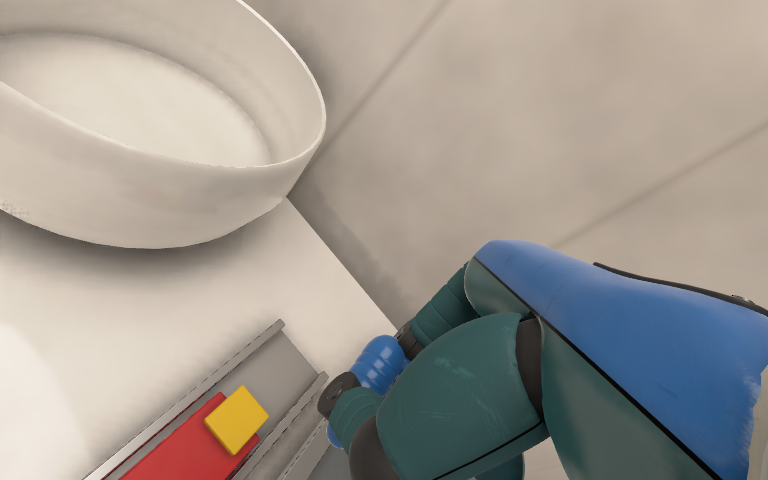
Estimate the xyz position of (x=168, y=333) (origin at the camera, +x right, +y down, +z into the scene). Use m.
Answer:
(-0.200, 0.087, 0.344)

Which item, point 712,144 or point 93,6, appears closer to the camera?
point 712,144

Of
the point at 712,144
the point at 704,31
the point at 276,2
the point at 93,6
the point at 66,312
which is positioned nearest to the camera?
the point at 66,312

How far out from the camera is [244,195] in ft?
1.07

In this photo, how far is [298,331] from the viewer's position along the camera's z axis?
437 mm

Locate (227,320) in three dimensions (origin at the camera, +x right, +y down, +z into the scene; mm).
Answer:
(-163, 84, 388)

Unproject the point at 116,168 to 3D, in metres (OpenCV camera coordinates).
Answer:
(-0.179, -0.048, 0.249)

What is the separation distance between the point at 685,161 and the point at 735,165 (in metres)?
0.04

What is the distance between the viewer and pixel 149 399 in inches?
12.13

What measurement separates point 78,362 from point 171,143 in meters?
0.24

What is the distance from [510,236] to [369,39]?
0.30 m

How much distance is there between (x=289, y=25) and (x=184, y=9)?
0.13 meters

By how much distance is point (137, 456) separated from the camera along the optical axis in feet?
0.90

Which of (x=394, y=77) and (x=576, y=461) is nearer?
(x=576, y=461)

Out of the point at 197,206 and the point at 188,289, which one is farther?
the point at 188,289

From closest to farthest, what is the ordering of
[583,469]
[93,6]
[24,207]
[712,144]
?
1. [583,469]
2. [24,207]
3. [712,144]
4. [93,6]

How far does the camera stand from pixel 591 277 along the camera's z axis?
3.18 inches

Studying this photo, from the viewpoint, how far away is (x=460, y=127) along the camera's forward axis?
1.487 feet

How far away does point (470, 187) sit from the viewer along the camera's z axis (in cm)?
47.5

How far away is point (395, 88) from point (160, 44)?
11.83 inches

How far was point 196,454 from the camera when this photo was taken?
0.27 meters

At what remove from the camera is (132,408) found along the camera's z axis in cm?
29.8

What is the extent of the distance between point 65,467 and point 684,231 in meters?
0.58
